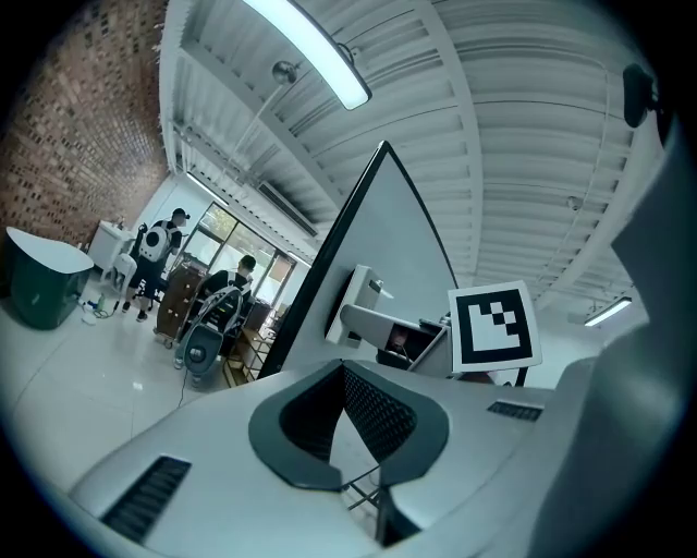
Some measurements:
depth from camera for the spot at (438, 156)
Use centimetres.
121.3 cm
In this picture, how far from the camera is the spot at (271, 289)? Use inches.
181.6 in
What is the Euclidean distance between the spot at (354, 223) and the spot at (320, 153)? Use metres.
2.025 m
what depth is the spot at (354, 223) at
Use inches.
9.9 in
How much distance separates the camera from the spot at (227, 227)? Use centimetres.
408.1 cm
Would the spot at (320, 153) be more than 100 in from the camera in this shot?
No
